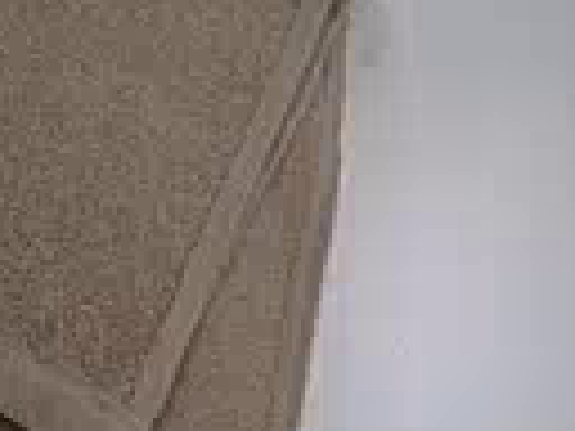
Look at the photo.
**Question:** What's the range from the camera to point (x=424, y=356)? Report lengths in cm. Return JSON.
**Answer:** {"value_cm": 30.6}

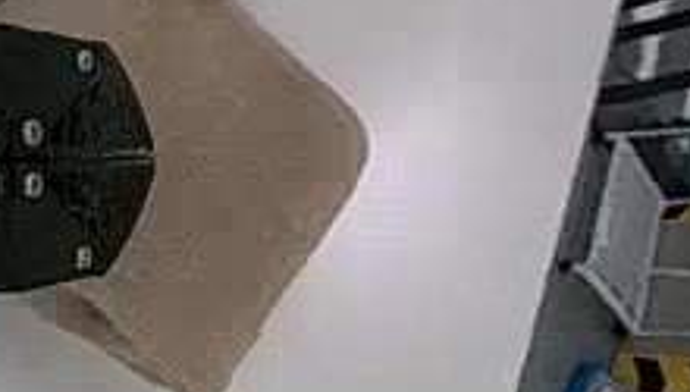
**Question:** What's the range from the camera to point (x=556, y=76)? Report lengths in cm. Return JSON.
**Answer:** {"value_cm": 62.2}

